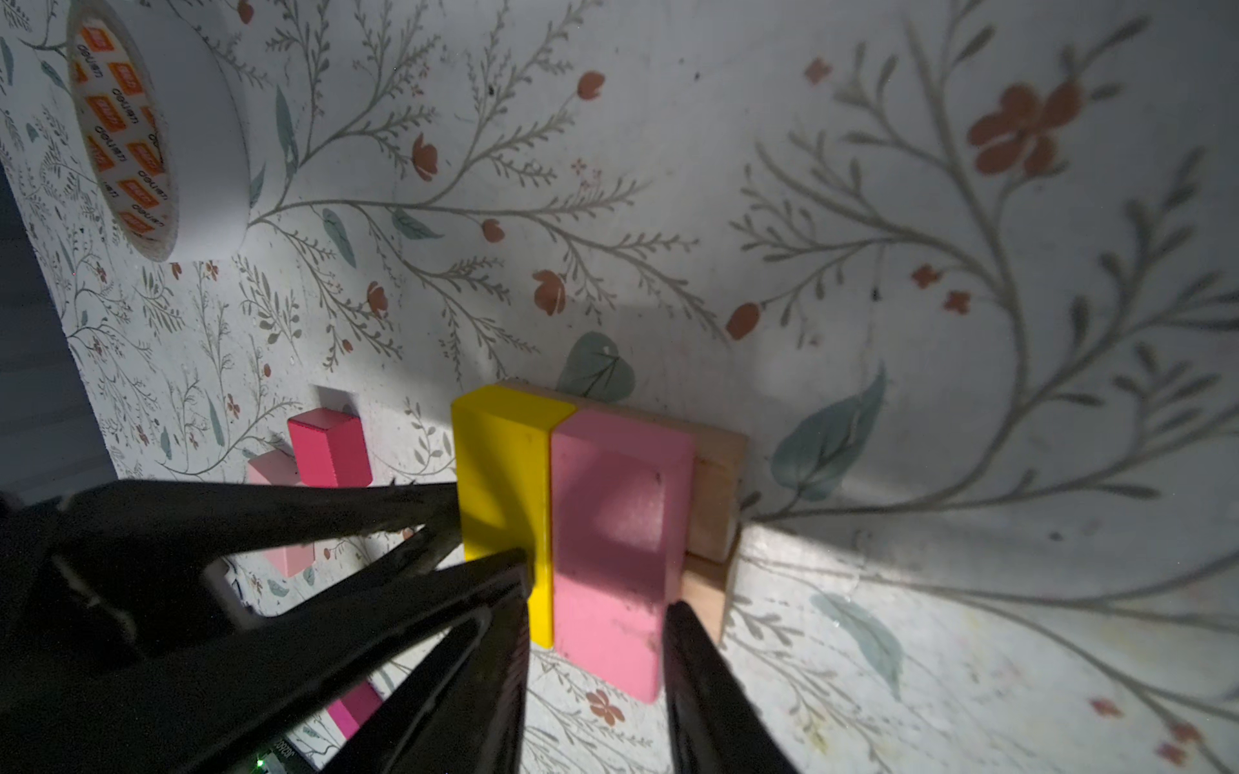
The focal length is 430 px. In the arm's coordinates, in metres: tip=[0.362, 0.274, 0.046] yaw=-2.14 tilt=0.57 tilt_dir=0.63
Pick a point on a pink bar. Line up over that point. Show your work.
Pink bar: at (617, 482)
Going straight down, the gripper lands at: (606, 606)
Gap right in the image ~ 0.003 m
Gap up in the image ~ 0.030 m
Image right, in the arm's axes = (cos(yaw), sin(yaw)) = (cos(-2.14), sin(-2.14)) = (-0.539, -0.842)
Image up, in the arm's axes = (-sin(yaw), cos(yaw)) = (0.842, -0.539)
Move = gap right * image right + gap up * image up = 0.003 * (-0.539, -0.842) + 0.030 * (0.842, -0.539) = (0.024, -0.019) m
New position = tip + move = (0.362, 0.274) + (0.024, -0.019) = (0.386, 0.255) m
Length of the move = sqrt(0.024**2 + (-0.019)**2) = 0.031 m
Lined up before the move (within 0.02 m)? 0.031 >= 0.02, so no
